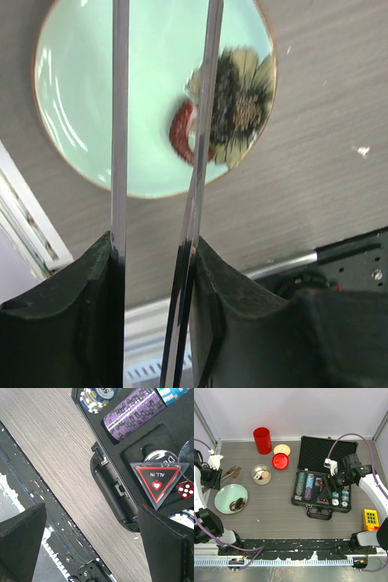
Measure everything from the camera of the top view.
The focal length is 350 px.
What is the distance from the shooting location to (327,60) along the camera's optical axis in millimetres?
314

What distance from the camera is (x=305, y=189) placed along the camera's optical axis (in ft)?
1.219

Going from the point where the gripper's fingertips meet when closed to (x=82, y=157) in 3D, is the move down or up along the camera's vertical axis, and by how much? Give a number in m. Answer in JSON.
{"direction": "up", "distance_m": 0.051}

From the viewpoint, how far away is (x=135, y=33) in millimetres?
275

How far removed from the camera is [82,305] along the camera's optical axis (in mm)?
70

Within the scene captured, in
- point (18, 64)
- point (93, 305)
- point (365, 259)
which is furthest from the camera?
point (365, 259)

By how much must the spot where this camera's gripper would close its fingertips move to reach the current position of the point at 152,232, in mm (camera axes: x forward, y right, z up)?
(227, -27, -24)

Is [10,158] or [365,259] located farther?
[365,259]

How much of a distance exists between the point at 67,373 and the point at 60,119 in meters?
0.264

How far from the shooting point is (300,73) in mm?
316

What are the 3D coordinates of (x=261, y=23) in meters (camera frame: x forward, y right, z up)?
(0.273, 0.051, 0.130)

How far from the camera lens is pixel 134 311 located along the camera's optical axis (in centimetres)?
42.4

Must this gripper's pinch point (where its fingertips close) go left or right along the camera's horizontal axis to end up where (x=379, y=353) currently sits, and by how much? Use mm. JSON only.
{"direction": "right", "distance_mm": 35}

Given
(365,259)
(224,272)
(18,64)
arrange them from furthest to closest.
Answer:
(365,259) → (18,64) → (224,272)

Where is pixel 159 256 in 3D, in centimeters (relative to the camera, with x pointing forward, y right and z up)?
(39.1, -3.9, -7.0)

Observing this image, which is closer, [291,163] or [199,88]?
[199,88]

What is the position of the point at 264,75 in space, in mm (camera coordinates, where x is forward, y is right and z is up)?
(293, 57, 97)

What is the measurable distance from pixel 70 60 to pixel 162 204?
162mm

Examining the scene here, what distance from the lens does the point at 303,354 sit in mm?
34

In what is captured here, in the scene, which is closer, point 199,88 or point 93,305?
point 93,305

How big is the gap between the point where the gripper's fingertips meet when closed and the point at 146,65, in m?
0.189

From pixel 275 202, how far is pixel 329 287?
0.414ft

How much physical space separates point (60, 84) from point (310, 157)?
0.242m

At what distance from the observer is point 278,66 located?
0.310 m

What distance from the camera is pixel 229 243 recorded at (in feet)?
1.291

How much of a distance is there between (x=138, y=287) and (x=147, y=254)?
50 millimetres

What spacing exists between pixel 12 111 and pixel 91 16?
112 mm
